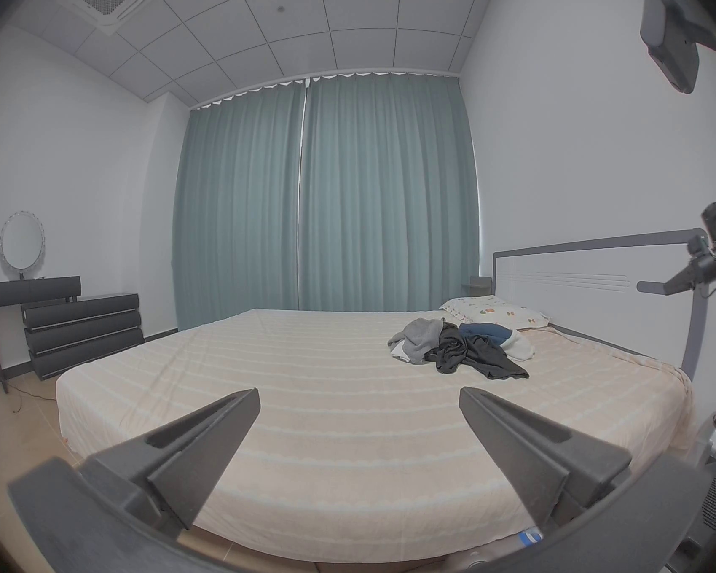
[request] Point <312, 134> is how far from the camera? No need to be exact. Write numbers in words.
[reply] one hundred eighty-eight centimetres
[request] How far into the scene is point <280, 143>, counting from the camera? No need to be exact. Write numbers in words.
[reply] one hundred ninety centimetres
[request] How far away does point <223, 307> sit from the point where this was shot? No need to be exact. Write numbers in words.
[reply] two hundred seven centimetres
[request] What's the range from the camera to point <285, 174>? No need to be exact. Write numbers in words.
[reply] one hundred ninety-two centimetres
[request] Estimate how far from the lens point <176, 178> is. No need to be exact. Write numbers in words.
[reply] one hundred ninety-nine centimetres
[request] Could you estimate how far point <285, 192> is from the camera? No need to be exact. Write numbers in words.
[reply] one hundred ninety-four centimetres
